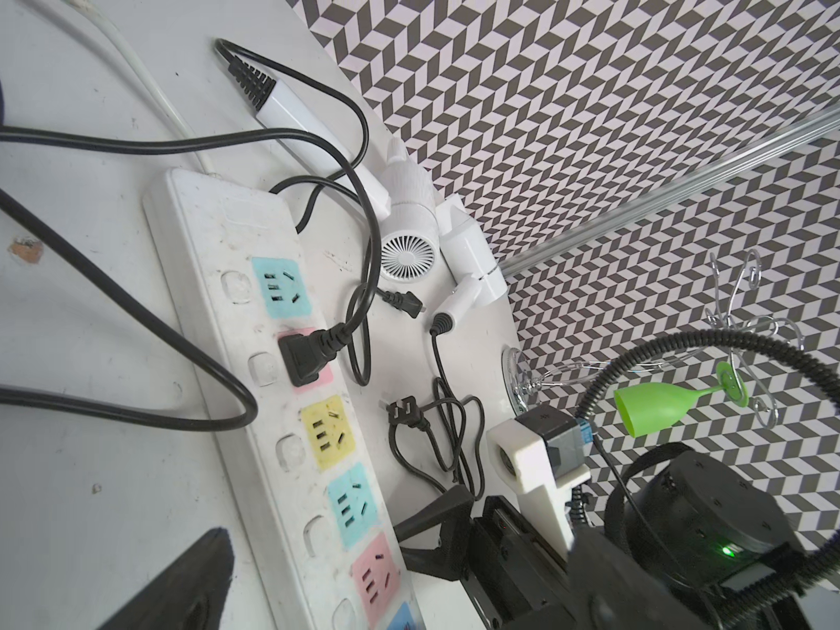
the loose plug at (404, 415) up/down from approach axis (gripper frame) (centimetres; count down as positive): 12
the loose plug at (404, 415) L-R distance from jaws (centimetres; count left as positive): -2
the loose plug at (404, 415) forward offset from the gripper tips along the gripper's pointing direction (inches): 8
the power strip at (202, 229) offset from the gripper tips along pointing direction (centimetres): 12
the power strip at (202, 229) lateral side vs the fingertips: left
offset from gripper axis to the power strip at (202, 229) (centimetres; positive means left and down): (9, -5)
